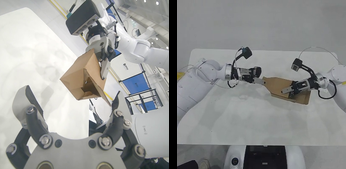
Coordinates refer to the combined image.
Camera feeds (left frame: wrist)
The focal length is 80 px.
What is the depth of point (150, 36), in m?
4.376
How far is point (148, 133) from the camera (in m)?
0.326
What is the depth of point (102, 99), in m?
2.041
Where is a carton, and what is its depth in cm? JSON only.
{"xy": [80, 73], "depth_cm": 15.7}
